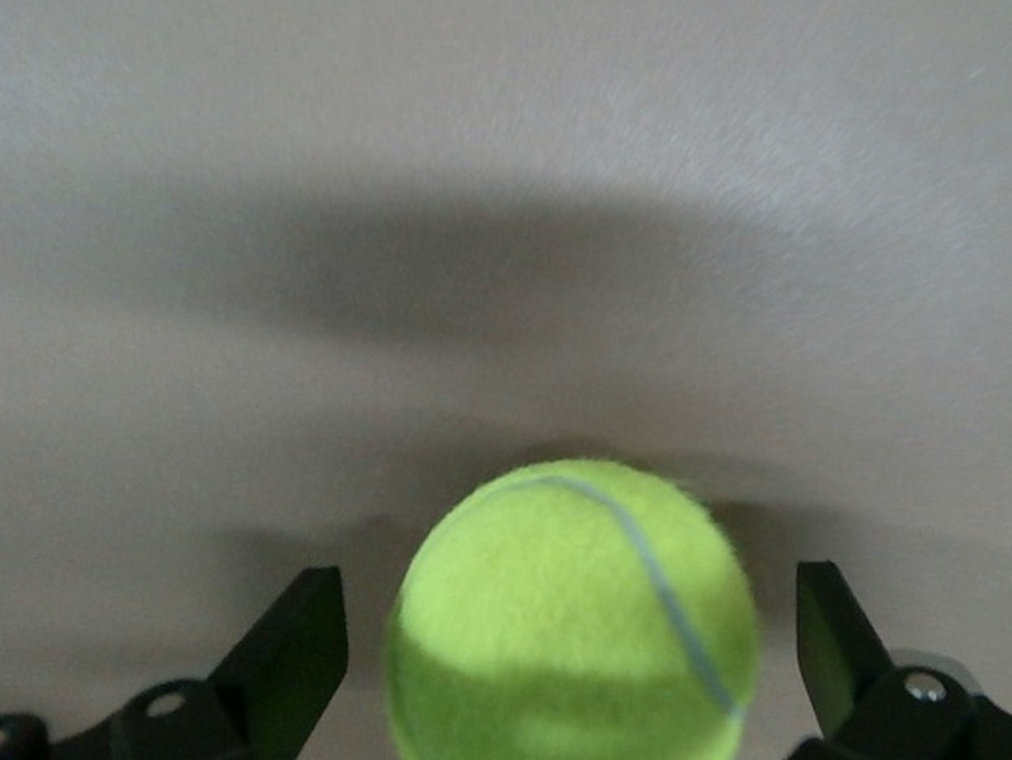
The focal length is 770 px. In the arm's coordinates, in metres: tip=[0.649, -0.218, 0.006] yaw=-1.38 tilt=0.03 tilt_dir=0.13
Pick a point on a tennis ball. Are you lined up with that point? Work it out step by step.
Tennis ball: at (575, 637)
Going straight down, the gripper lands at: (572, 583)
Error right in the picture ≈ 0.003 m
Error up in the picture ≈ 0.006 m (as if seen from straight overhead; perspective puts the point's pixel below the landing spot)
Picture right, in the arm's axes = (cos(yaw), sin(yaw)) = (cos(-1.38), sin(-1.38)) = (0.190, -0.982)
Picture up, in the arm's axes = (-sin(yaw), cos(yaw)) = (0.982, 0.190)
Move = error right * picture right + error up * picture up = 0.003 * (0.190, -0.982) + 0.006 * (0.982, 0.190) = (0.006, -0.002) m
Target = tip + move = (0.649, -0.218) + (0.006, -0.002) = (0.655, -0.220) m
Length of the move = sqrt(0.006^2 + (-0.002)^2) = 0.006 m
Lined up (within 0.02 m)? 0.006 < 0.02, so yes
